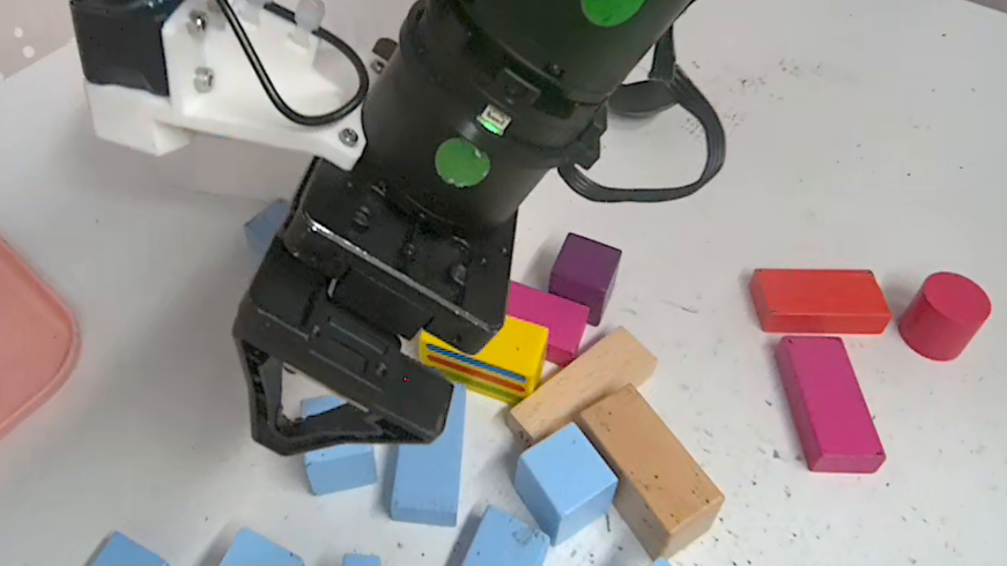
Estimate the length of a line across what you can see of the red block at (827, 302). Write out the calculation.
Actual size: about 6.6 cm
Edges: (752, 301), (887, 303)
Apparent size = sqrt((887 - 752)^2 + (303 - 301)^2) = 135 px
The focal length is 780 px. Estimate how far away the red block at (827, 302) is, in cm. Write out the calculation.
Distance = focal length * actual size / apparent size = 780 * 6.6 / 135 = 38.1 cm
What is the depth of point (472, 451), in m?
0.365
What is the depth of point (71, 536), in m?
0.346
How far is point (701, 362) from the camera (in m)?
0.393
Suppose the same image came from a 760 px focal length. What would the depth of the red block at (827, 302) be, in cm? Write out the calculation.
Distance = focal length * actual size / apparent size = 760 * 6.6 / 135 = 37.2 cm
